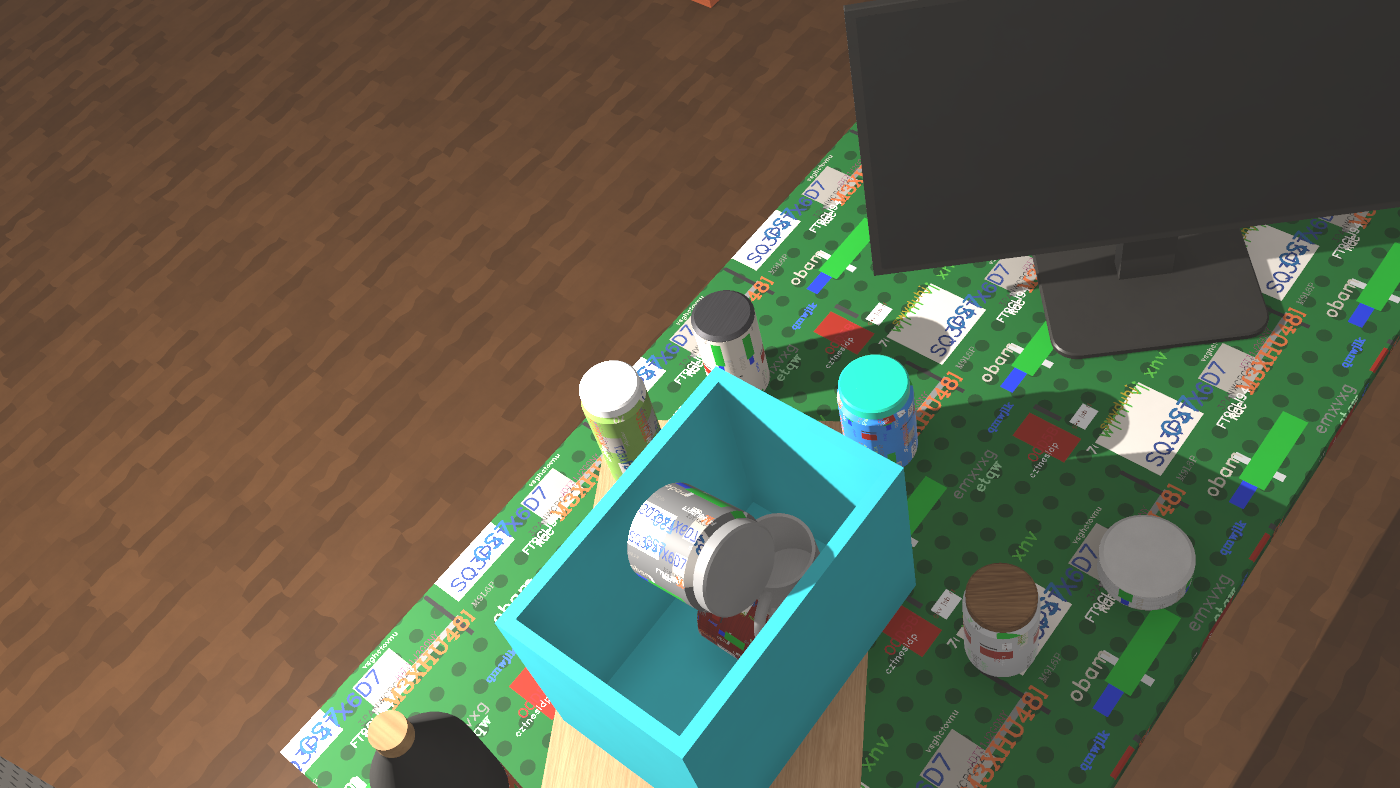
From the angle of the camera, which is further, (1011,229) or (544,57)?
(544,57)

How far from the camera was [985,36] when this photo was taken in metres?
1.157

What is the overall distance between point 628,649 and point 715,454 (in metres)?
0.210

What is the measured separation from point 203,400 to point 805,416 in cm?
201.9

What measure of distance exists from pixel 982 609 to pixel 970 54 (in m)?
0.479

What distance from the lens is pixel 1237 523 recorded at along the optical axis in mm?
1280

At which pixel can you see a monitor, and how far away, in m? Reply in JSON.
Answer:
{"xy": [1121, 147], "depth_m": 1.271}

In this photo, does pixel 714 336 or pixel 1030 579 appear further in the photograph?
pixel 714 336

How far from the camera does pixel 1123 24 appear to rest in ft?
3.774

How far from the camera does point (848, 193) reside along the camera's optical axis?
159.8 cm

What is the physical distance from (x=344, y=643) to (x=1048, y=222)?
1606 millimetres

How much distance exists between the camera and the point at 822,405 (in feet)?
4.716

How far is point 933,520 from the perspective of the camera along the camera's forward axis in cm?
133.8

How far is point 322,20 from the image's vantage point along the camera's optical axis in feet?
11.475

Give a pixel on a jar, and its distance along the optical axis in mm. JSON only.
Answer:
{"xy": [1001, 619], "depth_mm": 1151}

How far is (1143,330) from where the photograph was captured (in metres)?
1.407

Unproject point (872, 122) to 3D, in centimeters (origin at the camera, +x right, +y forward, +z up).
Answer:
(15.8, 123.7, 24.8)

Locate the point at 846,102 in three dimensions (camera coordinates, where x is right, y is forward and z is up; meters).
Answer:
(0.324, 2.998, 0.645)

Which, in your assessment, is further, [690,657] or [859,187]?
[859,187]
